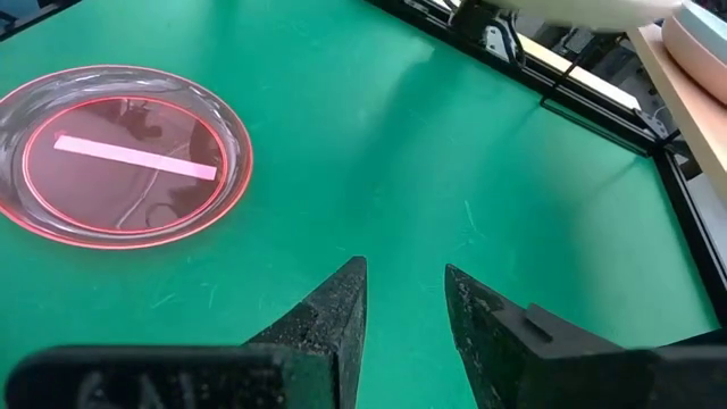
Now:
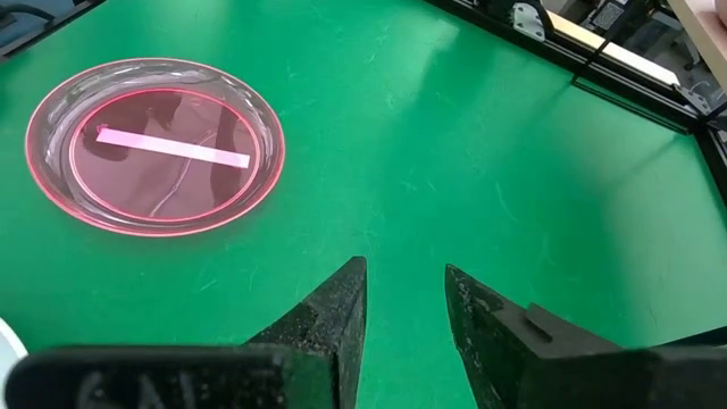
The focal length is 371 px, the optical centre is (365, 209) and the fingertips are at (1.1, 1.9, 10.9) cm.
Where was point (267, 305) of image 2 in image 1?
[229, 320]
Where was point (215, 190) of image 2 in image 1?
[180, 201]
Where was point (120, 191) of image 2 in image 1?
[81, 201]
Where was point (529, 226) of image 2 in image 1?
[496, 242]
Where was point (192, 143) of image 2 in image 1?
[158, 154]
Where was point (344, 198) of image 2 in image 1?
[312, 211]
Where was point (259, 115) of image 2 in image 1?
[227, 126]
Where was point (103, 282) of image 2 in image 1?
[53, 295]
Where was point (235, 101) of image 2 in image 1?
[203, 112]
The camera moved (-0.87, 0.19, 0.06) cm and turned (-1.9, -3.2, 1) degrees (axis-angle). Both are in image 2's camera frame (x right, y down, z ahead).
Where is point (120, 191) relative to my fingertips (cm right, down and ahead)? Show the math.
Match in image 1: (81, 201)
Lens distortion: small, but there's too little parallax to triangulate reliably
Estimated depth: about 23.4 cm
Right of the camera: about -15.6 cm
Down from the camera: about -1.2 cm
From the fingertips = (right, down, depth) - fingertips = (-15.6, -1.2, 23.4) - (1.1, 1.9, 10.9) = (-16.7, -3.1, 12.5) cm
Would closing now pinch that exact spot? no
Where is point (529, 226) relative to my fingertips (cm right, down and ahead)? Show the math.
Match in image 1: (496, 242)
Lens distortion: small
With the camera's turn undone = (496, 242) rotated by (1.9, 3.2, -1) degrees = (520, 228)
Disparity in x = 520 - 529 = -9 px, too small to triangulate
Estimated depth: about 33.3 cm
Right of the camera = (x - centre x) * depth / focal length = (529 - 365) * 33.3 / 371 = 14.7 cm
Down from the camera = (y - centre y) * depth / focal length = (226 - 209) * 33.3 / 371 = 1.5 cm
From the fingertips = (right, down, depth) - fingertips = (14.7, 1.5, 33.3) - (1.1, 1.9, 10.9) = (13.6, -0.4, 22.4) cm
Would closing now pinch that exact spot? no
